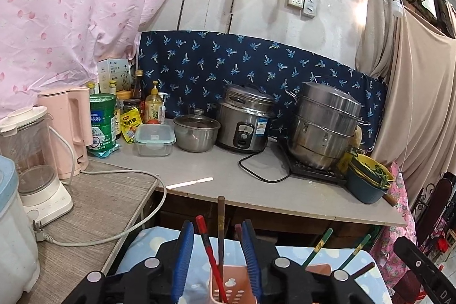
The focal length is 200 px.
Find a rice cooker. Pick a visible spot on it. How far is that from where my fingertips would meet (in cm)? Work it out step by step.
Where the fingertips would meet: at (216, 225), depth ≈ 13.1 cm
Rice cooker: at (245, 111), depth ≈ 72.4 cm
Ahead = object depth - fingertip depth = 72.4 - 13.1 = 59.3 cm
Right of the fingertips ≈ 11.0 cm
Down from the fingertips ≈ -27.4 cm
Distance = √(ahead² + right² + down²) = √(59.3² + 11.0² + (-27.4)²) = 66.2 cm
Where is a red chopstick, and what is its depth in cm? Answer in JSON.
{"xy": [201, 222], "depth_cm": 21.6}
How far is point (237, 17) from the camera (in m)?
0.829
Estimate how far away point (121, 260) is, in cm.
37.9
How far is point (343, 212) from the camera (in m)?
0.577
